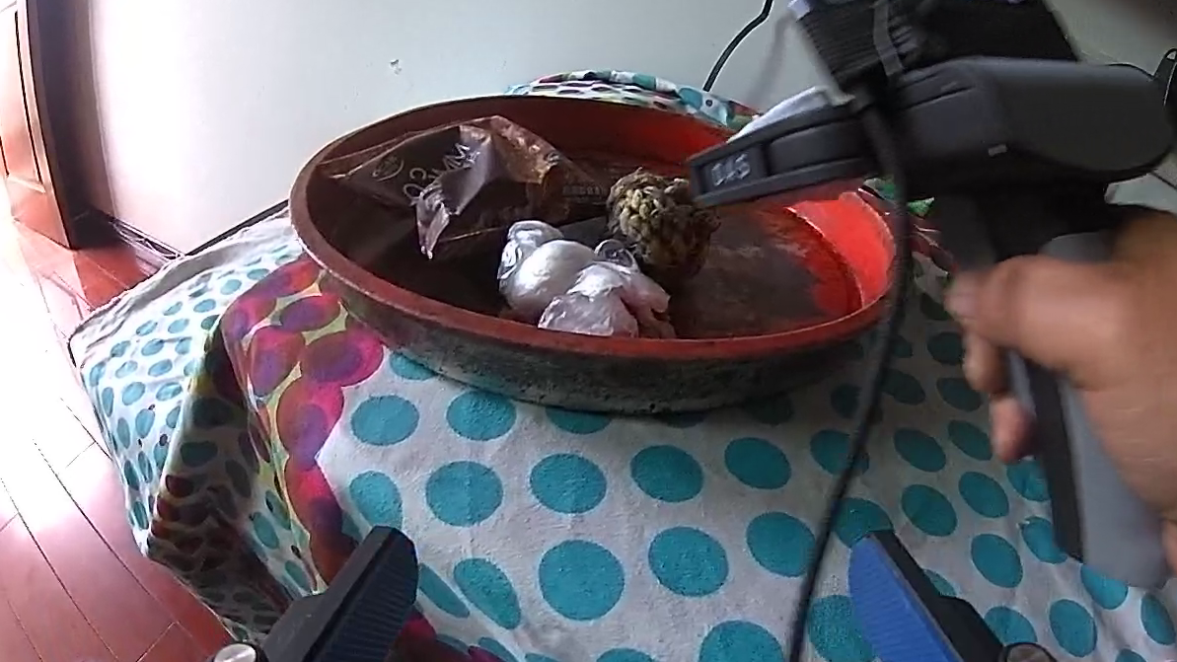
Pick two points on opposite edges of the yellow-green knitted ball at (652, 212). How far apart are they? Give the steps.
Actual size ~ 5.5 cm
Opposite edges: (620, 178), (702, 265)
Apparent size = sqrt((702 - 620)**2 + (265 - 178)**2) = 120 px
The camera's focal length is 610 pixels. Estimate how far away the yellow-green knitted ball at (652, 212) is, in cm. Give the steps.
Distance = focal length * actual size / apparent size = 610 * 5.5 / 120 = 28.0 cm
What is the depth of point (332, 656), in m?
0.076
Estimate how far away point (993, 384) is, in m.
0.150
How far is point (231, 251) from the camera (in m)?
0.536
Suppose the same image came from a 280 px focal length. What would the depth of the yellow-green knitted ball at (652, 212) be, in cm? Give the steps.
Distance = focal length * actual size / apparent size = 280 * 5.5 / 120 = 12.8 cm
